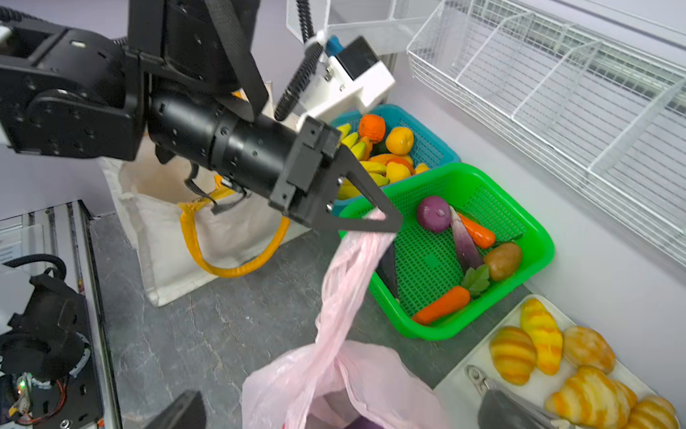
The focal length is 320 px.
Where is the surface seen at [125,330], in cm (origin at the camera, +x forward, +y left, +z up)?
(49.6, 34.0, -17.0)

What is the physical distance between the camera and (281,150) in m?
0.240

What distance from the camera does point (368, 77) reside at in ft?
0.850

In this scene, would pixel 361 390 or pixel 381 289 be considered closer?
pixel 361 390

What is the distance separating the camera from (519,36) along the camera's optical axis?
1.863 feet

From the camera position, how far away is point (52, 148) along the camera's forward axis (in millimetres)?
206

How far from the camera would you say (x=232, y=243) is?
49.8 centimetres

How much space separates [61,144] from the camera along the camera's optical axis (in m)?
0.205

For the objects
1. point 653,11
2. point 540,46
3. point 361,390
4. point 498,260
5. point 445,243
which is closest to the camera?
point 361,390

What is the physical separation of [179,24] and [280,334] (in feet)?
1.440

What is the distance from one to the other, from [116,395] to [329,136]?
47.9 centimetres

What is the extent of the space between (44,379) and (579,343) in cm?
79.5

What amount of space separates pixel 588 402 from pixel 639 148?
1.183 ft

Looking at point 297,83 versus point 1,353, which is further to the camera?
point 1,353

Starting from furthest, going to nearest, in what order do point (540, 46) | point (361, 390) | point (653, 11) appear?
point (540, 46)
point (653, 11)
point (361, 390)

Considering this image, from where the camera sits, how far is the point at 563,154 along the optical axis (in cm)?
40.8

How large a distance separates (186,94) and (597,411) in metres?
0.644

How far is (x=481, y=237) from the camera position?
0.675 meters

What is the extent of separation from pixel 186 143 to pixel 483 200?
0.627m

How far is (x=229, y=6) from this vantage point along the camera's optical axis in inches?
7.14

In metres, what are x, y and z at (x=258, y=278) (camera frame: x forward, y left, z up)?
(0.588, 0.155, -0.109)

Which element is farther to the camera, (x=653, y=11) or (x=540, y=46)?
(x=540, y=46)

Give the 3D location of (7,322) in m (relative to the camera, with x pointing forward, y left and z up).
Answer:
(0.327, 0.346, -0.104)
